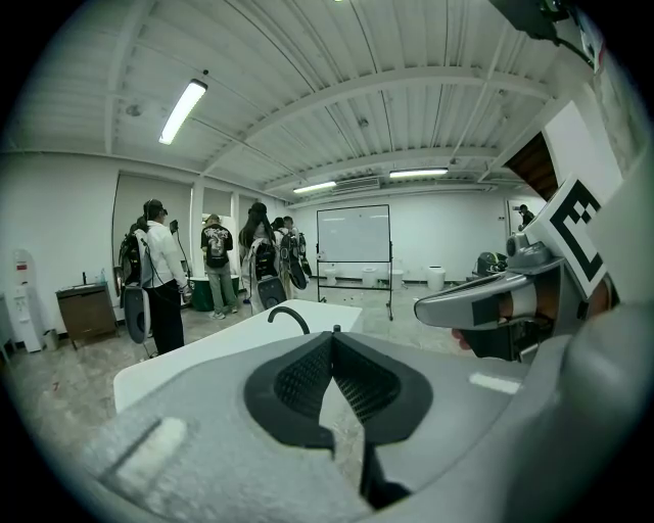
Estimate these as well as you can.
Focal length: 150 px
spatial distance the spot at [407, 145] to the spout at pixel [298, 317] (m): 3.1
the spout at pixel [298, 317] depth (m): 0.5
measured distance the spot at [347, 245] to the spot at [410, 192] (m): 2.6
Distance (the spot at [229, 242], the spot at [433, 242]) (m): 4.3
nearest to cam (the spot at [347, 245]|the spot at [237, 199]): spot at [347, 245]
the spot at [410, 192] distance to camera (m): 3.6
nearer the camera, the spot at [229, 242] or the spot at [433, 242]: spot at [229, 242]
